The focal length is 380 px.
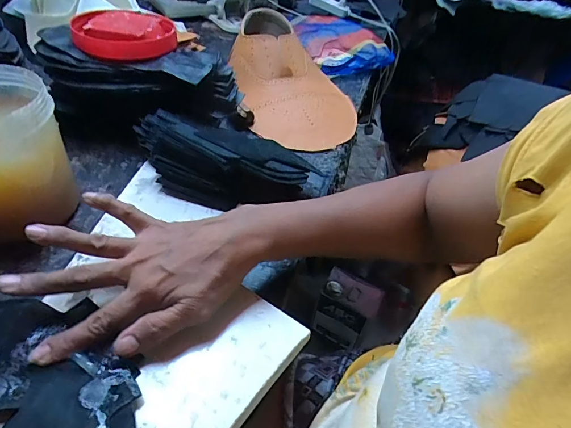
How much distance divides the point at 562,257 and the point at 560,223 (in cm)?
1.5

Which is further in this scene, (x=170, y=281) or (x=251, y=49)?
(x=251, y=49)

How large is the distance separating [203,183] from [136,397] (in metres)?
0.205

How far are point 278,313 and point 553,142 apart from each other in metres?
0.219

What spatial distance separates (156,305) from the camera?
276mm

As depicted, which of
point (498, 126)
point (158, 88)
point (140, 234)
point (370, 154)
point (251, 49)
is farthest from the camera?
point (370, 154)

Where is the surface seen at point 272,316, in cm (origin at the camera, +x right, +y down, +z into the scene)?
(-1.1, 8.3, 30.5)

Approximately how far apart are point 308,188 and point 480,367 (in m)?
0.329

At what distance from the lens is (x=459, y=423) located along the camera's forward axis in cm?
14.4

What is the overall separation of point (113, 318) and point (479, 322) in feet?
0.773

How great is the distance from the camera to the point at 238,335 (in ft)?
0.953

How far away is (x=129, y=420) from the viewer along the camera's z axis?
23.8 cm

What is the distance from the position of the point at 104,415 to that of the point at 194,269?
0.106m

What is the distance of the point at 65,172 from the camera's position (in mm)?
387

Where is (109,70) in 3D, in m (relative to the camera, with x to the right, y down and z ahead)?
(-0.204, -0.167, 0.439)

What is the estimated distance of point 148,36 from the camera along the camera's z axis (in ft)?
1.482

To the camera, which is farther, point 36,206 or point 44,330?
point 36,206

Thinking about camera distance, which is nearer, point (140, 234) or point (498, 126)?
point (140, 234)

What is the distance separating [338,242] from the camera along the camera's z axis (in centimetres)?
33.8

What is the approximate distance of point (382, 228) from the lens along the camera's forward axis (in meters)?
0.344

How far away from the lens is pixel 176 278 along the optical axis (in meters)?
0.280

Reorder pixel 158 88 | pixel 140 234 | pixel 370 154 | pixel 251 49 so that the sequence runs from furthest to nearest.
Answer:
pixel 370 154, pixel 251 49, pixel 158 88, pixel 140 234

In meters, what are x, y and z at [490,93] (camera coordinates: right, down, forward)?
(0.493, -0.289, 0.914)
